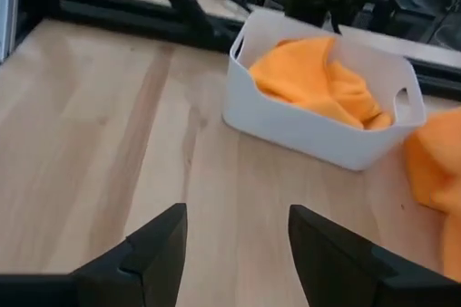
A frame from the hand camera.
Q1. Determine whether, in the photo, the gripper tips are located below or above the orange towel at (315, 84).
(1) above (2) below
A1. (2) below

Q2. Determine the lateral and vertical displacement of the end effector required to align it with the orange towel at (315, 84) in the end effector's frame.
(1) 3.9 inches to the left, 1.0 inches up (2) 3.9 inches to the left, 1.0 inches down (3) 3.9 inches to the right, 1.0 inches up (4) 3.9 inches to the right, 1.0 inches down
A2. (3) 3.9 inches to the right, 1.0 inches up

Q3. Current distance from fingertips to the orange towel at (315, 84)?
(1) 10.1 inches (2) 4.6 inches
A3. (1) 10.1 inches

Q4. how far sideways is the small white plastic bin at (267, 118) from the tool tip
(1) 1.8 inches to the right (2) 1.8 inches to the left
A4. (1) 1.8 inches to the right

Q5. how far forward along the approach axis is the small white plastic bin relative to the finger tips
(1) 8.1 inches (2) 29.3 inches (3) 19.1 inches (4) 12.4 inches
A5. (1) 8.1 inches

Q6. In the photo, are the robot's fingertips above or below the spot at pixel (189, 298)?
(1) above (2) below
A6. (1) above

